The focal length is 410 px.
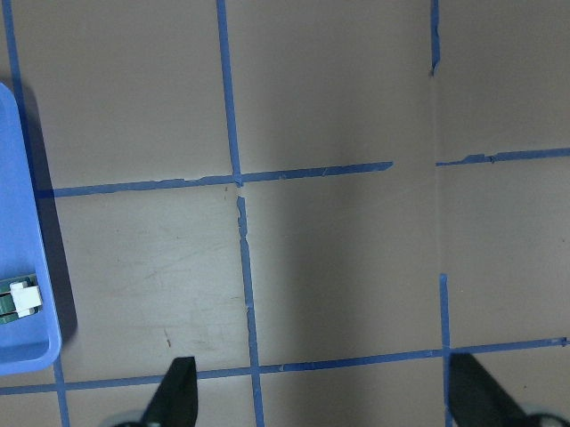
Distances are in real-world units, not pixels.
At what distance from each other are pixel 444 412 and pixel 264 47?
504 millimetres

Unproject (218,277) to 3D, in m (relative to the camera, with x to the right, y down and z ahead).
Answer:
(-0.085, 0.079, 0.499)

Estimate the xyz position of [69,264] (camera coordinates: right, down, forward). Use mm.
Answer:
(-263, 62, 491)

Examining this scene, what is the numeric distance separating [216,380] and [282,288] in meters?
0.14

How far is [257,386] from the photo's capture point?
51.6 centimetres

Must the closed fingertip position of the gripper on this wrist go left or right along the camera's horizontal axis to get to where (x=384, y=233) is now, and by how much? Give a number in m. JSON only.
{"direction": "right", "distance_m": 0.104}

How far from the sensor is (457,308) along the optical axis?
51.2 cm

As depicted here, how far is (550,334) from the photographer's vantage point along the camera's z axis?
52.1cm

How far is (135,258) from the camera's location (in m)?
0.49

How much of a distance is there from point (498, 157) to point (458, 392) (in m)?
0.42

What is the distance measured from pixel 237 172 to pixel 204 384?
10.55 inches

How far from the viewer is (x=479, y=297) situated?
0.51 meters

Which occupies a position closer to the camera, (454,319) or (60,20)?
(60,20)

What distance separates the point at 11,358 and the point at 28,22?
1.281 feet

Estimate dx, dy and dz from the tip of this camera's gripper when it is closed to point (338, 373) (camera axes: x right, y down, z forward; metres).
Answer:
(0.051, 0.143, 0.357)

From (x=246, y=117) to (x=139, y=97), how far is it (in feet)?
0.41

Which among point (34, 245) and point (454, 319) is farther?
point (454, 319)

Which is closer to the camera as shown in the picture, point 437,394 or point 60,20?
point 60,20

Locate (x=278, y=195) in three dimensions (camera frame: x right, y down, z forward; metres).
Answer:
(-0.013, -0.021, 0.489)

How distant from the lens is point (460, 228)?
0.50 m

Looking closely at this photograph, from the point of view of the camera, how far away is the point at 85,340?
1.648 ft

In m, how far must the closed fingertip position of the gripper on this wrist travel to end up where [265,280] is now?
0.34

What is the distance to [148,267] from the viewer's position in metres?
0.49

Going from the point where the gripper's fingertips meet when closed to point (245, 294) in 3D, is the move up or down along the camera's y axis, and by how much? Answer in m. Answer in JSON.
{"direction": "down", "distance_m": 0.042}

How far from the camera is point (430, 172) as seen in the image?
0.49 m
